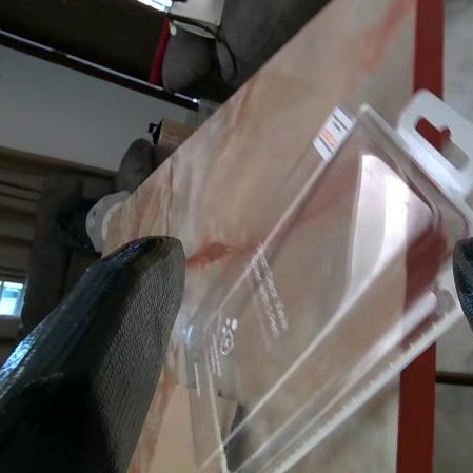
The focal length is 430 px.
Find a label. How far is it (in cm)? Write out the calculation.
Pixel: (337, 127)
Opposite edges: (318, 152), (346, 115)
Apparent size = √((346 − 318)² + (152 − 115)²) = 46 px
Physical size ≈ 2.4 cm
Distance from the camera = focal length × physical size ÷ apparent size = 430 × 2.4 ÷ 46 = 22.4 cm
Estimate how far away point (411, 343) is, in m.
0.146
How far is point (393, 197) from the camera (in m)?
0.166
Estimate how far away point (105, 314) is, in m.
0.065
